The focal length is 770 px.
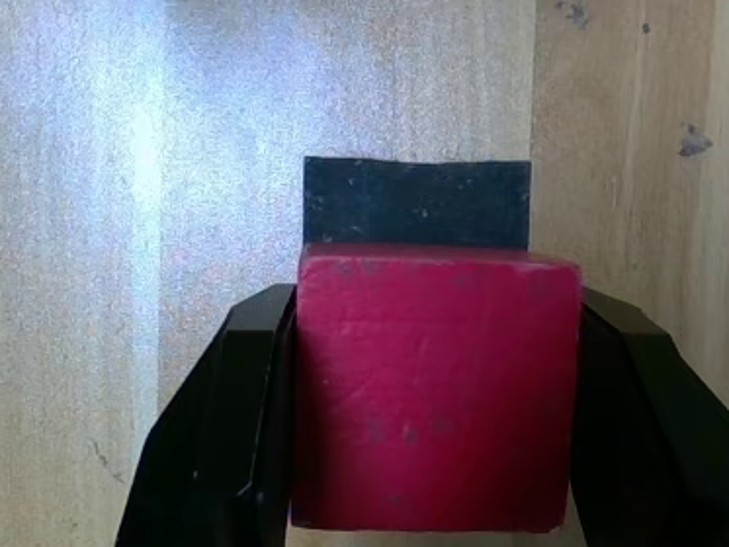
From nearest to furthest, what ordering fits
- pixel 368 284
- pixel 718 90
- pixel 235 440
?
pixel 235 440
pixel 368 284
pixel 718 90

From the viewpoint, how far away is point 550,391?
0.386ft

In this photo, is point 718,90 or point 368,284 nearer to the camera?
point 368,284

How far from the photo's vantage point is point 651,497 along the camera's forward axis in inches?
3.68

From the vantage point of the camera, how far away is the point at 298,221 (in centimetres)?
17.5

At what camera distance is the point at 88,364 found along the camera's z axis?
17.8cm

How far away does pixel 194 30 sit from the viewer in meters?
0.176

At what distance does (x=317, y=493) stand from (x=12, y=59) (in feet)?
0.417

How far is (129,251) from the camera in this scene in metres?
0.177

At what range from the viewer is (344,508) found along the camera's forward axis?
117 mm

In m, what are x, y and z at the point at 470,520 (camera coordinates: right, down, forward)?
(0.016, 0.038, 0.120)

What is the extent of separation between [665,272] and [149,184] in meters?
0.118

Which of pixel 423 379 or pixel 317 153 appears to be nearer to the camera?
pixel 423 379

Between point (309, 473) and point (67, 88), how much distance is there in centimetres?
11.3

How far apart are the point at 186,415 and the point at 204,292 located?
8.5 centimetres

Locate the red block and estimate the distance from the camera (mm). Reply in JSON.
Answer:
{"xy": [432, 387], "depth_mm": 116}

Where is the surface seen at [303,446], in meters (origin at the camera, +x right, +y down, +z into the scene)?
(-0.009, 0.026, 0.115)

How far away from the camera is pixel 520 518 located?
0.121 meters
